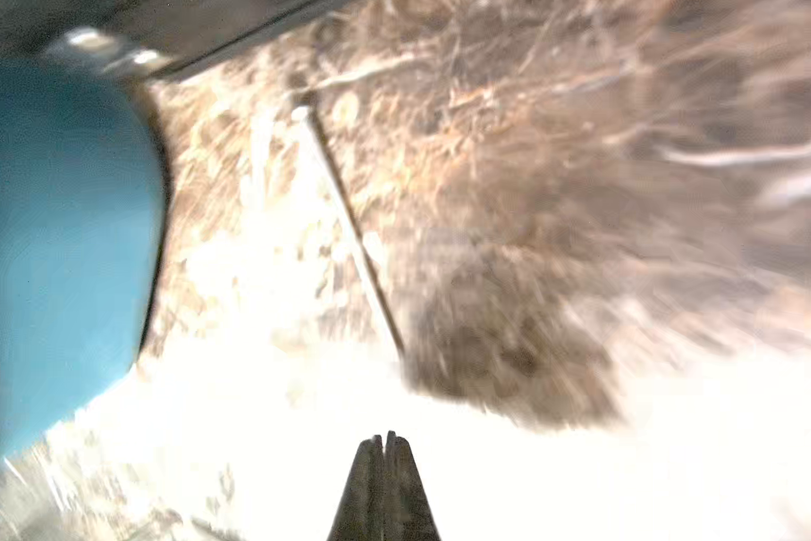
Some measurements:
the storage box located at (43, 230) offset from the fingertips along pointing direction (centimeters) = 2.4
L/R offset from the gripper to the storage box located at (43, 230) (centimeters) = left: 9.1
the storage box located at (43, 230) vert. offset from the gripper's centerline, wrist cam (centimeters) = up: 4.9
